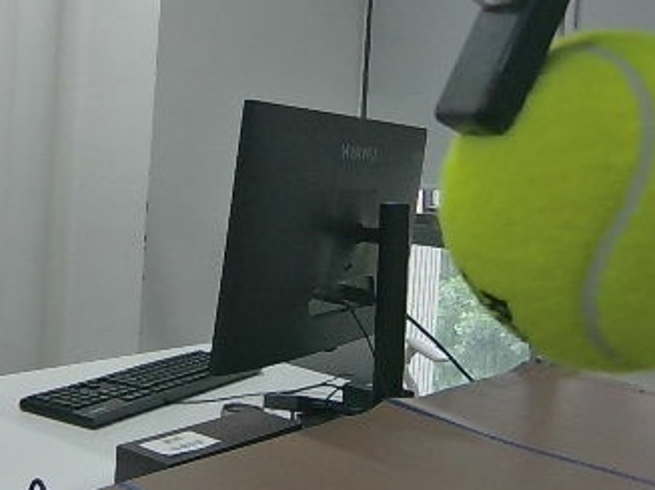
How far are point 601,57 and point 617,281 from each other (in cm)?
5.9

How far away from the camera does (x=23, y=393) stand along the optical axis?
139.6cm

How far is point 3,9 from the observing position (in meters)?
2.522

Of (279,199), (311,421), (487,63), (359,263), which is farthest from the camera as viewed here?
(359,263)

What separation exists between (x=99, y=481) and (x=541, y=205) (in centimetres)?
91.8

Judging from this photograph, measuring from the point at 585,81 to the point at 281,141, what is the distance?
2.804 ft

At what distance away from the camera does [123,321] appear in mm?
2445

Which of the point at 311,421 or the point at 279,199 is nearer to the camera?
the point at 279,199

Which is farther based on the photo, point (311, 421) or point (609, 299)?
point (311, 421)

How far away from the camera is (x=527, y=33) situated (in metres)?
0.229

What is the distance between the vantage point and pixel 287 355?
3.880 feet

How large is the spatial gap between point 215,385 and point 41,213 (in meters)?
1.259

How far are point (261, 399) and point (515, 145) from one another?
122.5 centimetres

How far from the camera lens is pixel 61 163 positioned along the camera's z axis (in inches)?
99.78

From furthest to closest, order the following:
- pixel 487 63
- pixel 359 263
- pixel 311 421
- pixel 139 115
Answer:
pixel 139 115 → pixel 359 263 → pixel 311 421 → pixel 487 63

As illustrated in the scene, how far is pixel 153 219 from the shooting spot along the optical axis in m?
2.415

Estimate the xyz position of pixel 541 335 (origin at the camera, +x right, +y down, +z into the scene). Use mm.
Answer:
(59, 25, 267)

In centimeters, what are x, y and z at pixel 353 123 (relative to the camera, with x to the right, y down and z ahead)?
(3.4, -16.3, 123.3)

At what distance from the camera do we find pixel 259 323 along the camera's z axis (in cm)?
111.4

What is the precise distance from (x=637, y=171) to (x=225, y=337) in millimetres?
850

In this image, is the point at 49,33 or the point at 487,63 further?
the point at 49,33

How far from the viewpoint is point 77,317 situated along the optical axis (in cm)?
252.5

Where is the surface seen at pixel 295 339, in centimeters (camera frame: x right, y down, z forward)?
(-4.2, 11.9, 119.5)
